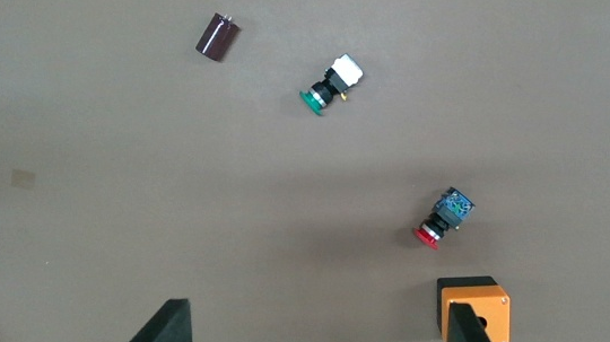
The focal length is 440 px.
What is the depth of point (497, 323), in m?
0.533
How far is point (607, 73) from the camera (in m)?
0.557
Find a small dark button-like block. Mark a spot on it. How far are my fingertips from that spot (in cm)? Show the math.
Where the fingertips would meet: at (323, 312), depth ≈ 16.4 cm
Small dark button-like block: at (221, 29), depth ≈ 52.3 cm
Ahead = object depth − fingertip depth = 52.3 − 16.4 = 35.9 cm
Right of the fingertips ≈ -14.5 cm
Down from the fingertips ≈ -20.8 cm
Straight-line distance = √(ahead² + right² + down²) = √(35.9² + (-14.5)² + (-20.8)²) = 44.0 cm
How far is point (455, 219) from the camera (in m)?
0.549
